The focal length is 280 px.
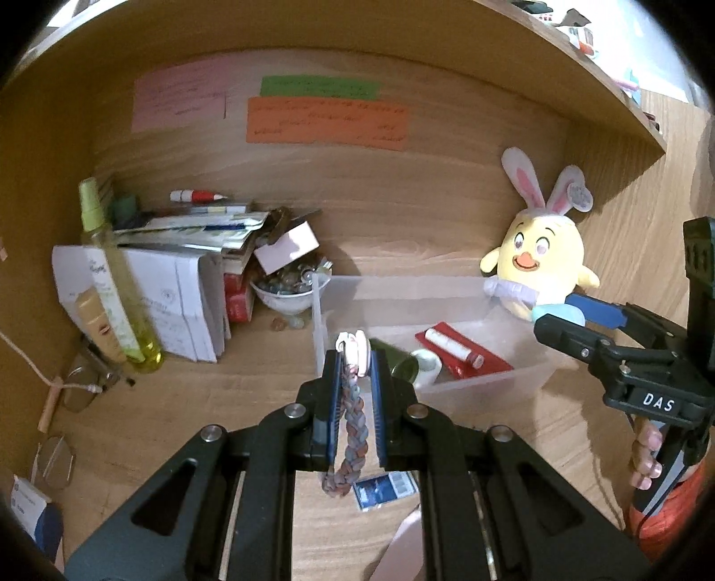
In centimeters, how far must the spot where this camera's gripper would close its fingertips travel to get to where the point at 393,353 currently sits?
13.9

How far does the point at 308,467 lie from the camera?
0.201 feet

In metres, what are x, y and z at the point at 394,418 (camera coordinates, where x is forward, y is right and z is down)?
(0.073, 0.011, 0.038)

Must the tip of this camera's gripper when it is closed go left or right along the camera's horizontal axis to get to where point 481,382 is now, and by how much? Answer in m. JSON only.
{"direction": "right", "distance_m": 0.104}

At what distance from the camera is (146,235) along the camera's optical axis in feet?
0.721

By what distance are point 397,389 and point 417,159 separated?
13.59 inches

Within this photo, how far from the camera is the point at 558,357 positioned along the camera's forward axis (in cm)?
23.1

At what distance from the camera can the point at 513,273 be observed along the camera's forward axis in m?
0.369

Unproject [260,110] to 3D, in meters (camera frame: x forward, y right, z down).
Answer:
(0.275, -0.121, -0.224)

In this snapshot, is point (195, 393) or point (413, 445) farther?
point (195, 393)

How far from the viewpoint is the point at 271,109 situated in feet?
0.911

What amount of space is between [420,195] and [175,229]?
0.328 m

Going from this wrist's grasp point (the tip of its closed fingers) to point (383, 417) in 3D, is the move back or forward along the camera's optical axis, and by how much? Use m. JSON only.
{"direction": "back", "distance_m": 0.056}

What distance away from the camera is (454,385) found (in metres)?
0.197

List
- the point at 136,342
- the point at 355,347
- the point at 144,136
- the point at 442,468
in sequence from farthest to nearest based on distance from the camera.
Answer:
the point at 144,136 > the point at 136,342 > the point at 355,347 > the point at 442,468

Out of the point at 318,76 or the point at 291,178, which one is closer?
the point at 318,76

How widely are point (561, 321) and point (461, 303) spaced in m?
0.237

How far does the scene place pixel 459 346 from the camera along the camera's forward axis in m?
0.294

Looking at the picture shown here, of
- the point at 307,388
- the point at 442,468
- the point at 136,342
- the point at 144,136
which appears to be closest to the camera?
the point at 442,468

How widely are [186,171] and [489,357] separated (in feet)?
1.487

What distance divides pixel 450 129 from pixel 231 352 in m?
0.414

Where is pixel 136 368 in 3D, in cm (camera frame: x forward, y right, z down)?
(23.3, -25.6, 9.2)

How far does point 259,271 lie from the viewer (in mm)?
323

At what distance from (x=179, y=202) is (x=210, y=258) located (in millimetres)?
145

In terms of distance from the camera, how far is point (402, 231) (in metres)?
0.410

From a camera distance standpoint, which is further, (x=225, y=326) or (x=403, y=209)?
(x=403, y=209)

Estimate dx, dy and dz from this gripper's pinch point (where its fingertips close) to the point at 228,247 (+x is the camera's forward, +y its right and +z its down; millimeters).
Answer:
(101, -118, -72)
